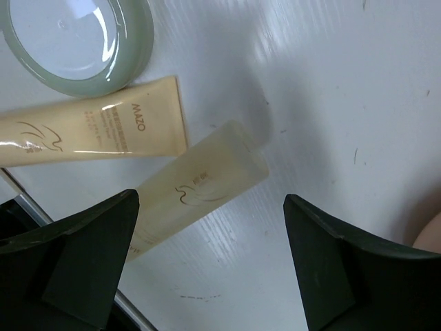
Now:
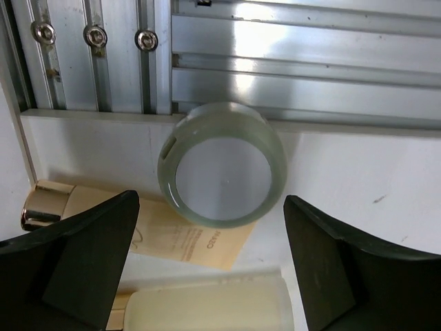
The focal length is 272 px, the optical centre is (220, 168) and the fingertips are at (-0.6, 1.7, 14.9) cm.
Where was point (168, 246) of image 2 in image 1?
[93, 139]
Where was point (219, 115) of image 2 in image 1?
out of view
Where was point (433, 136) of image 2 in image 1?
out of view
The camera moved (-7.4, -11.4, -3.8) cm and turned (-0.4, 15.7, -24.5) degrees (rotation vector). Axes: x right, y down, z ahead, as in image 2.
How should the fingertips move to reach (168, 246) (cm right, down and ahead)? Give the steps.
Match in image 1: (93, 139)
Lens distortion: small
Without the rotation = (93, 139) rotated by (0.4, -15.7, 24.5) degrees = (19, 55)
Disparity in y = 55 - 246 = -191 px
Pixels from centre = 55 - 168 = -113 px
Depth = (focal length * move down - pixels from centre * move ahead) / disparity = (272 * (-11.4) - (-113) * (-3.8)) / (-191) = (-3100.8 - 429.4) / (-191) = -3530.2 / (-191) = 18.5 cm
Right of the camera = (x - centre x) * depth / focal length = (168 - 220) * 18.5 / 272 = -3.5 cm
Down from the camera = (y - centre y) * depth / focal length = (246 - 168) * 18.5 / 272 = 5.3 cm
Offset = (right, down, depth) - fingertips = (-3.5, 5.3, 18.5) - (-0.6, 1.7, 14.9) = (-2.9, 3.6, 3.6) cm
Between the fingers? no
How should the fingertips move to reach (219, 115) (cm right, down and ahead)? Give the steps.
Match in image 1: out of view, so can't triangulate
Estimated depth: about 14.1 cm
Right of the camera = (x - centre x) * depth / focal length = (219 - 220) * 14.1 / 272 = -0.1 cm
Down from the camera = (y - centre y) * depth / focal length = (115 - 168) * 14.1 / 272 = -2.7 cm
Offset = (right, down, depth) - fingertips = (-0.1, -2.7, 14.1) - (-0.6, 1.7, 14.9) = (0.5, -4.4, -0.8) cm
Between the fingers? no
